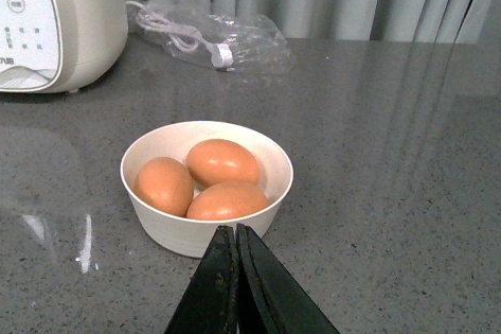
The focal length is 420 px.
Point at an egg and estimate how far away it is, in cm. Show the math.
Pixel: (217, 159)
Opposite edges: (186, 163), (256, 160)
Size in pixels = sqrt((256 - 186)^2 + (163 - 160)^2) = 70 px
Real size ≈ 5.3 cm
Distance from the camera = focal length * real size / size in pixels = 420 * 5.3 / 70 = 31.8 cm
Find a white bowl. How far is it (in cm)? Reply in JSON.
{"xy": [186, 238], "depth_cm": 26.0}
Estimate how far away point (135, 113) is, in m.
0.453
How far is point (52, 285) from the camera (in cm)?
26.1
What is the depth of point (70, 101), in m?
0.477
